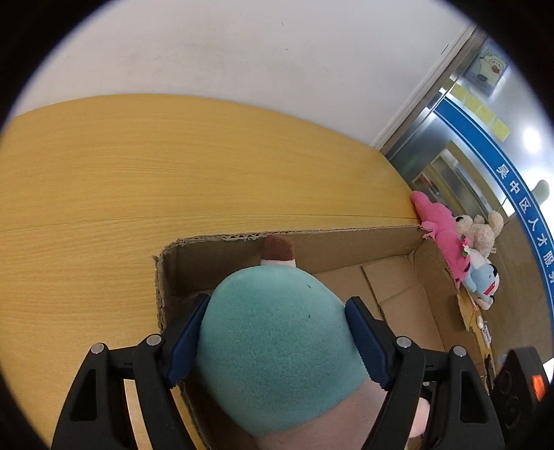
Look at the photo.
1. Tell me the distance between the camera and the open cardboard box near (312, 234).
Roughly 16.0 centimeters
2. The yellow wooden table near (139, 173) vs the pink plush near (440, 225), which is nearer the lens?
The yellow wooden table
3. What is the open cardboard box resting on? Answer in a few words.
On the wooden table.
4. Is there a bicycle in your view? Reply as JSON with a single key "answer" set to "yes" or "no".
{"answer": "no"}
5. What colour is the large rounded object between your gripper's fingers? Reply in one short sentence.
It is mostly teal.
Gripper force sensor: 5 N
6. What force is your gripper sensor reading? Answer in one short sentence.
My gripper force sensor reads 5 N.
